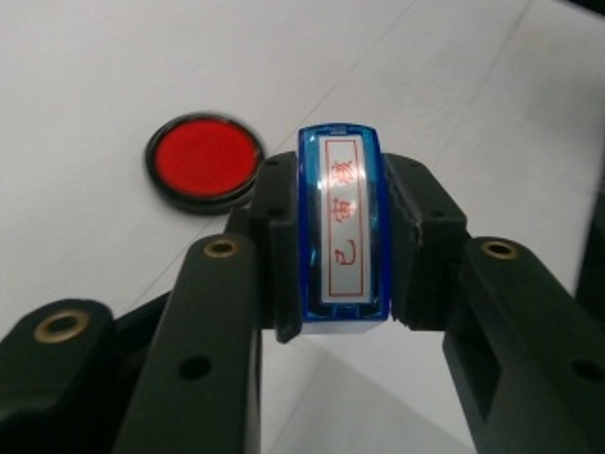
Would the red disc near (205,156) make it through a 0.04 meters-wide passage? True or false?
False.
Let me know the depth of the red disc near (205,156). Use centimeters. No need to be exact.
24 centimeters.
